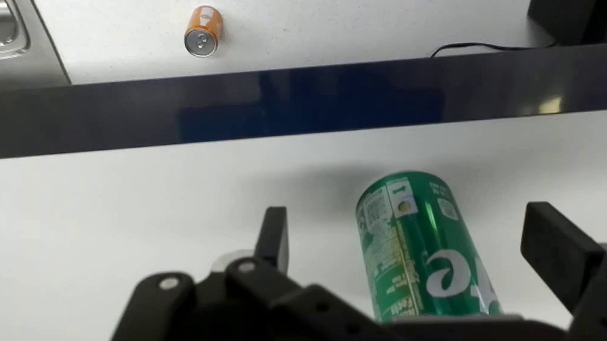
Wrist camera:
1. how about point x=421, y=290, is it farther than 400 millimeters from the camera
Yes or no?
No.
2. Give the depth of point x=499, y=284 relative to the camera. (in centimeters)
31.4 centimeters.
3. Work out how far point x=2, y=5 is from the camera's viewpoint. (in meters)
0.852 meters.
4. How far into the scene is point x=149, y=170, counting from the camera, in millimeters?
236 millimeters.
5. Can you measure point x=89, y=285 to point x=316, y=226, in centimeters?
15.7 centimeters.
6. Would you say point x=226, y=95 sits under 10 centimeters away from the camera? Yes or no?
No.
